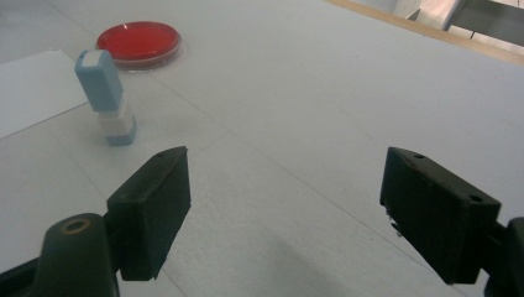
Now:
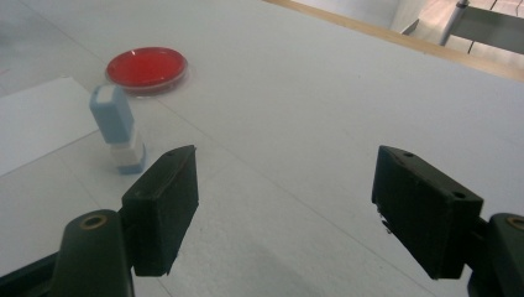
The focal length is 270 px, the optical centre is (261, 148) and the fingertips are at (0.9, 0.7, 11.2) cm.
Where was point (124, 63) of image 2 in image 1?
[115, 36]
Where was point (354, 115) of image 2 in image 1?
[351, 94]
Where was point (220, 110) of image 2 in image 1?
[214, 85]
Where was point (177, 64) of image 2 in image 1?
[170, 39]
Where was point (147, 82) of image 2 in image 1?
[139, 55]
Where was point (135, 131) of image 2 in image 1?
[124, 101]
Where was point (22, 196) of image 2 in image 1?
[9, 165]
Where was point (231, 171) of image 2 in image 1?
[223, 144]
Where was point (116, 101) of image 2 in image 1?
[103, 66]
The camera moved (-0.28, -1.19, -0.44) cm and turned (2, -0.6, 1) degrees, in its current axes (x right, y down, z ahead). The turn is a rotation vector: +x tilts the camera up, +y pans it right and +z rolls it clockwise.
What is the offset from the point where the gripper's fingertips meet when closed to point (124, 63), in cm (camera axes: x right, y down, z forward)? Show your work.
Same point in image 1: (115, 36)
Lens distortion: small
With the camera's turn undone = (115, 36) rotated by (-2, 0.6, -1) degrees = (119, 50)
Shift in y = 50 - 63 = -13 px
Pixels from centre = 50 - 148 = -98 px
Depth = (focal length · move down - pixels from centre · move ahead) / shift = (270 · (-1.19) - (-98) · (-0.44)) / (-13) = (-321.3 - 43.12) / (-13) = -364.42 / (-13) = 28.0 cm
Right of the camera ≈ -14.4 cm
Down from the camera ≈ -8.8 cm
Offset = (right, down, depth) - fingertips = (-14.4, -8.8, 28.0) - (0.9, 0.7, 11.2) = (-15.3, -9.5, 16.8) cm
Between the fingers? no
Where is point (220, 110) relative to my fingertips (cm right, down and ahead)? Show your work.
Same point in image 1: (214, 85)
Lens distortion: small
With the camera's turn undone = (214, 85) rotated by (-2, 0.6, -1) degrees = (216, 96)
Shift in y = 96 - 110 = -14 px
Pixels from centre = 96 - 148 = -52 px
Depth = (focal length · move down - pixels from centre · move ahead) / shift = (270 · (-1.19) - (-52) · (-0.44)) / (-14) = (-321.3 - 22.88) / (-14) = -344.18 / (-14) = 24.6 cm
Right of the camera = (x - centre x) · depth / focal length = (220 - 261) · 24.6 / 270 = -3.7 cm
Down from the camera = (y - centre y) · depth / focal length = (110 - 148) · 24.6 / 270 = -3.5 cm
Offset = (right, down, depth) - fingertips = (-3.7, -3.5, 24.6) - (0.9, 0.7, 11.2) = (-4.6, -4.2, 13.4) cm
Between the fingers? no
